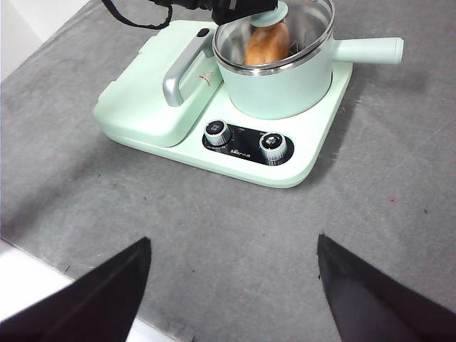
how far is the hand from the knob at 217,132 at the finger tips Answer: Approximately 0.323 m.
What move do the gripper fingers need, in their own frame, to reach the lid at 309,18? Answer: Right: 0.100 m, up: 0.105 m and forward: 0.368 m.
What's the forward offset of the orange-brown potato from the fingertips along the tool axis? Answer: Approximately 0.335 m.
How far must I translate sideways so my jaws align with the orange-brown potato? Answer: Right: 0.044 m.
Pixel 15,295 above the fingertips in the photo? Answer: No.
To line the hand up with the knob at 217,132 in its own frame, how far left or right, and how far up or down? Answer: Left: 0.022 m and down: 0.037 m.
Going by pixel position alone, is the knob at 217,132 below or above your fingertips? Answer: Above.
